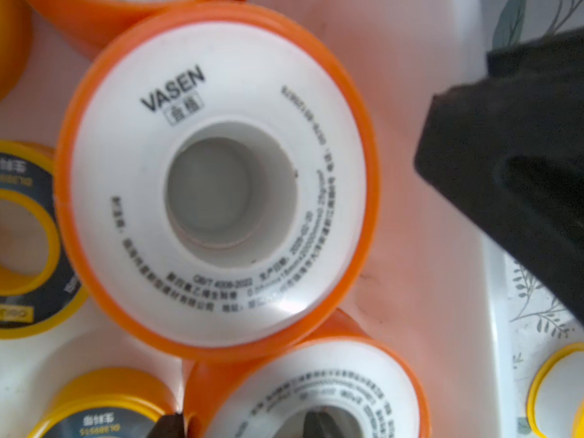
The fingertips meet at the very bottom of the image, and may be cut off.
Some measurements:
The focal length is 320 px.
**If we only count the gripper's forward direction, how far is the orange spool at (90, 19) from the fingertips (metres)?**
0.020 metres

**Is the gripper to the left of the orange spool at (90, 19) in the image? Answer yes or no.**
no

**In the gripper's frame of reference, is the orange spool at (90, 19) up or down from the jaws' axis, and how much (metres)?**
0.097 metres up

